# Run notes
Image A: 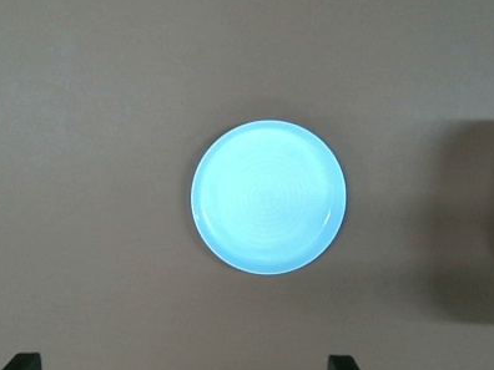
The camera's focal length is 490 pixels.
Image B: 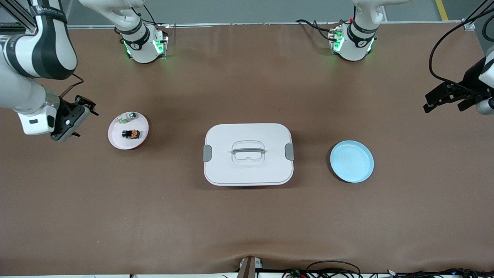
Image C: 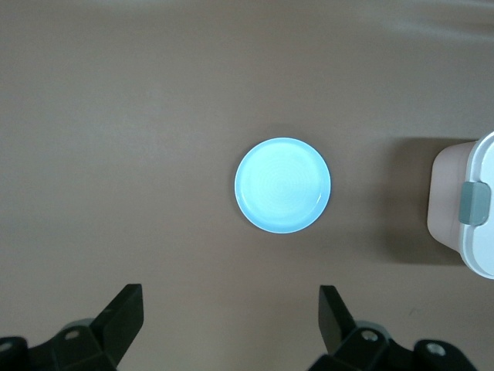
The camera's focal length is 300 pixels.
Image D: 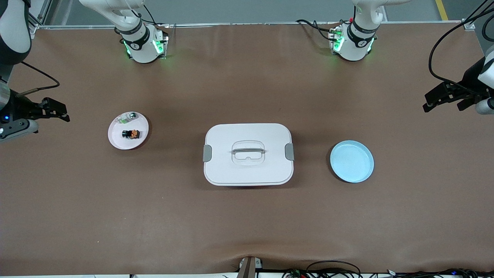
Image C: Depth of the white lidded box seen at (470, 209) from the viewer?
The distance from the camera to the white lidded box seen at (470, 209) is 44.8 cm.
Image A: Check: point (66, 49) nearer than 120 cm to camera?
yes
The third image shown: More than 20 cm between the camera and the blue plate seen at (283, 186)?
yes
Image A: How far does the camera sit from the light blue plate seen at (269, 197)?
The picture puts the light blue plate seen at (269, 197) at a depth of 59.7 cm.
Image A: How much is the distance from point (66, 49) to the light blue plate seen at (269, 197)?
The Euclidean distance from point (66, 49) to the light blue plate seen at (269, 197) measures 30.4 cm.
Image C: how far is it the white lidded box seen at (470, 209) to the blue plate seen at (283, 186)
The straight-line distance between the white lidded box seen at (470, 209) and the blue plate seen at (283, 186) is 30.7 cm.
